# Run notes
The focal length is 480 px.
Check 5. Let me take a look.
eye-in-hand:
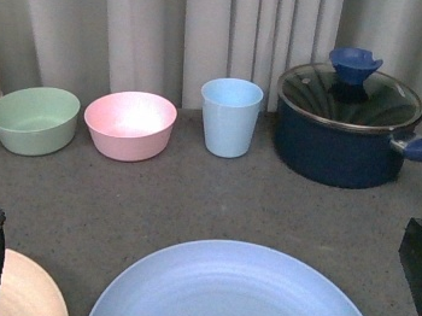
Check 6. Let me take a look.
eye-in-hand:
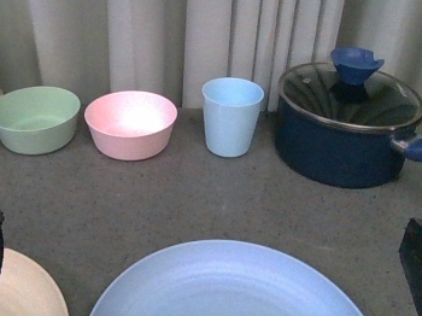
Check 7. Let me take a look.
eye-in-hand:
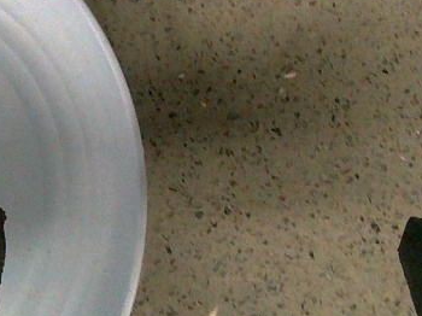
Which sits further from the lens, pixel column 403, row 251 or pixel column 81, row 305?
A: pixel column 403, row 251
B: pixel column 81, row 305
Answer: B
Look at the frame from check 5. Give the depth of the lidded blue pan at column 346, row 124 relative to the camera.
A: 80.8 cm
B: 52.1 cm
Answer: B
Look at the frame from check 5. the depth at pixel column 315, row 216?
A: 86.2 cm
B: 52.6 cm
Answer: B
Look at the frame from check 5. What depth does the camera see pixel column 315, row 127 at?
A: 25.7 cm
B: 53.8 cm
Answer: B
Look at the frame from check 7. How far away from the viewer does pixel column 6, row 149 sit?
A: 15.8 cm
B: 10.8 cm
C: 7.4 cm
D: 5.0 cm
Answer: A
